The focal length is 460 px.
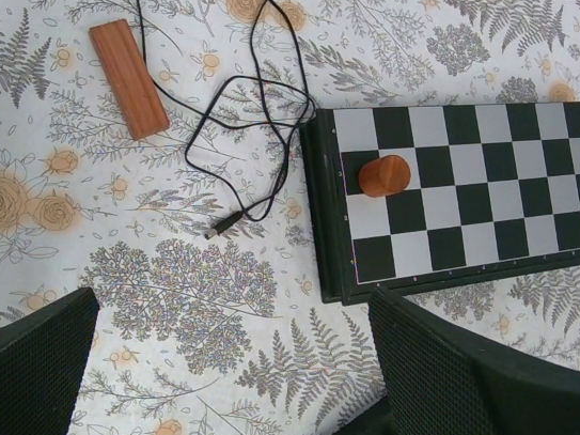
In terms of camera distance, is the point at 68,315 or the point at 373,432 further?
the point at 373,432

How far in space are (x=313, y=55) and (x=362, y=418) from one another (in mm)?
319

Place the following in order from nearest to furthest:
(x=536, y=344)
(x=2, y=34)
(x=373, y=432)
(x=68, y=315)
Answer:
(x=68, y=315), (x=2, y=34), (x=373, y=432), (x=536, y=344)

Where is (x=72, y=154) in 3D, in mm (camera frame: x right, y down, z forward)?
(-166, -48, 335)

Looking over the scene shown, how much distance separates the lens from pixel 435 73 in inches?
18.52

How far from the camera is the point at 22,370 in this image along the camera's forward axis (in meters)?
0.090

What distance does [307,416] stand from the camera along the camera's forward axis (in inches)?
14.99

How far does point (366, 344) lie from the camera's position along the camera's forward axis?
409 millimetres

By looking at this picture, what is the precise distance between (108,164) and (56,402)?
0.870 ft

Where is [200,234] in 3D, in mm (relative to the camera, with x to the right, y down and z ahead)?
(-73, 14, 364)

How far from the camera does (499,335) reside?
18.25 inches

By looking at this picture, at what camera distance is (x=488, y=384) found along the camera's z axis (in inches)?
3.25

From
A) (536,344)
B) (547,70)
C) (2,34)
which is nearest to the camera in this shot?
(2,34)

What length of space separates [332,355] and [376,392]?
0.054 m

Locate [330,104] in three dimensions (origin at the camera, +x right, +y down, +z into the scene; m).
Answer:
(0.035, -0.101, 0.423)

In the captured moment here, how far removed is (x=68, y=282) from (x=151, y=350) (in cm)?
8.0

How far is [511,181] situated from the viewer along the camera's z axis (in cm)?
43.9

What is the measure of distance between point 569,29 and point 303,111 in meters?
0.345

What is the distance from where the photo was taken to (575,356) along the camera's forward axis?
0.496 meters

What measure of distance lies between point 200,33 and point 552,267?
379 millimetres

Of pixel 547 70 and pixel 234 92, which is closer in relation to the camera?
pixel 234 92

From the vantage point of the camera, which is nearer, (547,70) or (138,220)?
(138,220)

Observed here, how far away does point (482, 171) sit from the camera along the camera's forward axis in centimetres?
42.8
